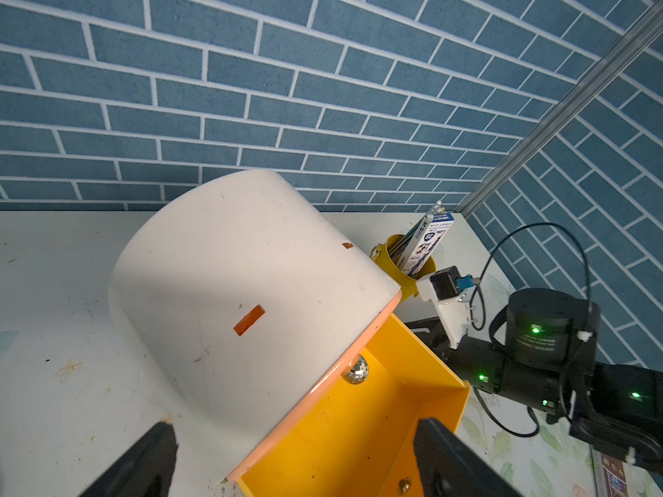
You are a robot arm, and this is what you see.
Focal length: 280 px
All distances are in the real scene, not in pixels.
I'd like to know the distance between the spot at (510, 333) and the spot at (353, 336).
Approximately 21.5 centimeters

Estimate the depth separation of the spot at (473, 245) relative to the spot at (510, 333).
Approximately 51.1 centimeters

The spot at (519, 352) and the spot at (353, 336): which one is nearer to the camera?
The spot at (353, 336)

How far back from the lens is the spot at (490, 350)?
Approximately 35.3 centimeters

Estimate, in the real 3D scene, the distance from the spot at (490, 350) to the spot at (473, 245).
Approximately 52.4 centimeters

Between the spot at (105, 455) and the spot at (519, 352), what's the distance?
Approximately 45.7 centimeters

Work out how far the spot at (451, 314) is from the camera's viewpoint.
Approximately 36.2 centimeters

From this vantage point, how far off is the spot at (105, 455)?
Approximately 26.5 centimeters

